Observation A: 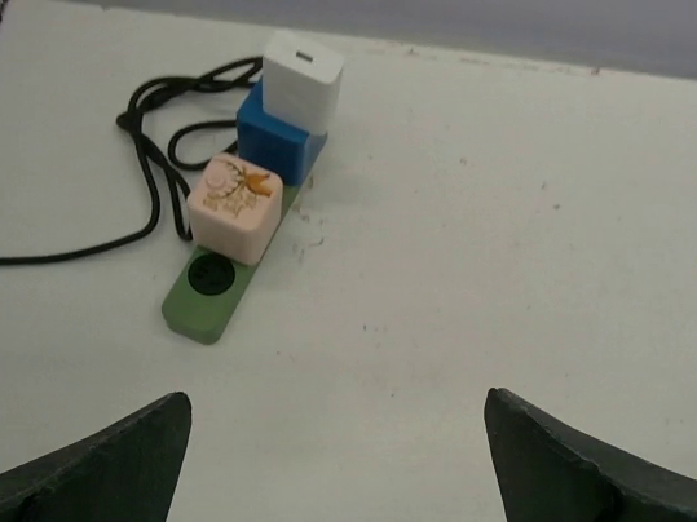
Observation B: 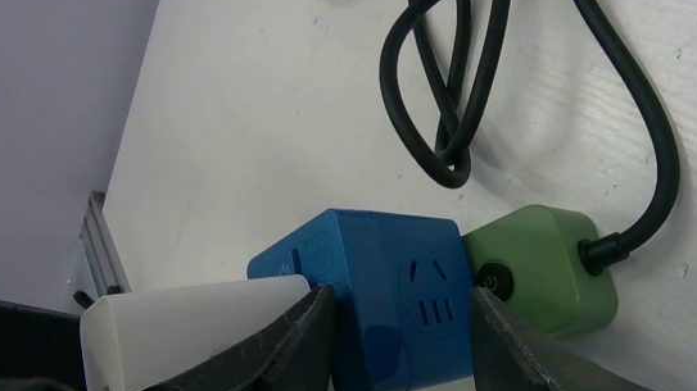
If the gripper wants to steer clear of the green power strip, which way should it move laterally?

left

